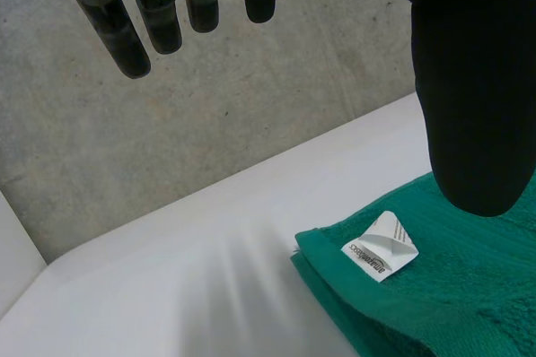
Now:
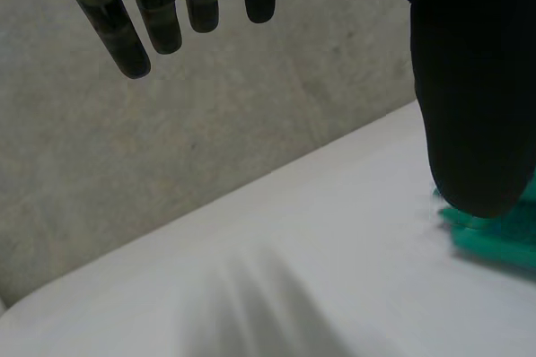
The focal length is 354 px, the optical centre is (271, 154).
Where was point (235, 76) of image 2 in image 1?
[270, 43]
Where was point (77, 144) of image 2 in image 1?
[114, 108]
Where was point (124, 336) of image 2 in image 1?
[168, 286]
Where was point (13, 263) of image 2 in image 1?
[52, 221]
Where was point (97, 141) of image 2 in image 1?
[133, 105]
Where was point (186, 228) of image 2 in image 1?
[219, 193]
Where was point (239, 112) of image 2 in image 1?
[273, 80]
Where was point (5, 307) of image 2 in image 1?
[45, 263]
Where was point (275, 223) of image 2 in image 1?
[313, 187]
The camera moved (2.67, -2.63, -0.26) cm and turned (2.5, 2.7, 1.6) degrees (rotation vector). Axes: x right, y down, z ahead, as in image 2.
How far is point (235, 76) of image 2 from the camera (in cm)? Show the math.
In image 1: (270, 43)
Lens distortion: small
With the camera's turn undone = (270, 43) rotated by (-2.5, -2.7, -1.6) degrees = (251, 60)
Parallax in x = 251 - 235 = 16 px
Pixels from centre = 251 - 271 = -20 px
Depth = (focal length × move right - pixels from centre × move ahead) / parallax = (354 × 2.67 - (-20) × (-0.26)) / 16 = (945.18 - 5.2) / 16 = 939.98 / 16 = 58.7 cm
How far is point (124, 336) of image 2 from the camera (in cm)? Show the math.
In image 1: (168, 286)
Lens distortion: small
With the camera's turn undone = (168, 286) rotated by (-2.5, -2.7, -1.6) degrees = (152, 309)
Parallax in x = 152 - 124 = 28 px
Pixels from centre = 152 - 271 = -119 px
Depth = (focal length × move right - pixels from centre × move ahead) / parallax = (354 × 2.67 - (-119) × (-0.26)) / 28 = (945.18 - 30.94) / 28 = 914.24 / 28 = 32.7 cm
